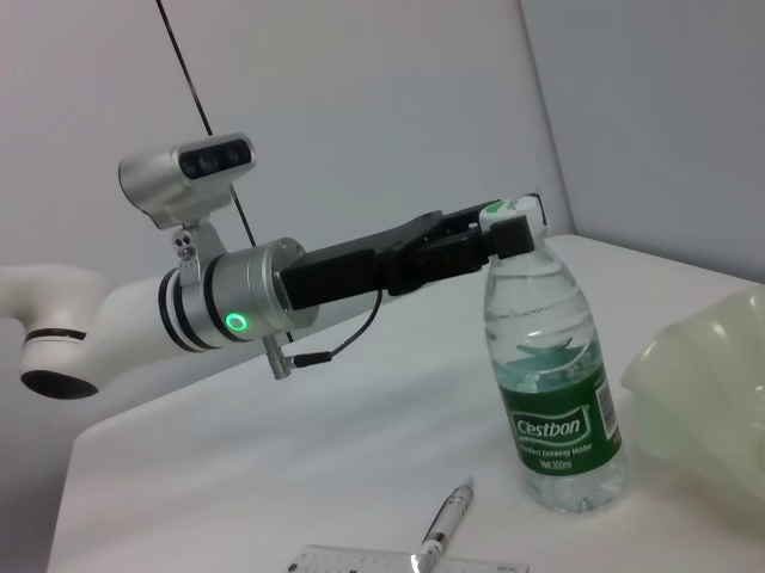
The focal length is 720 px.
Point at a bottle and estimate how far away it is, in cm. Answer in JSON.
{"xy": [543, 343], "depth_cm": 38.0}
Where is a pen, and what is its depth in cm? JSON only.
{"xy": [442, 530], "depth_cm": 42.0}
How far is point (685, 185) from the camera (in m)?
0.664
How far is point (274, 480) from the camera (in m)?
0.544
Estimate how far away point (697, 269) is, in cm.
67.1
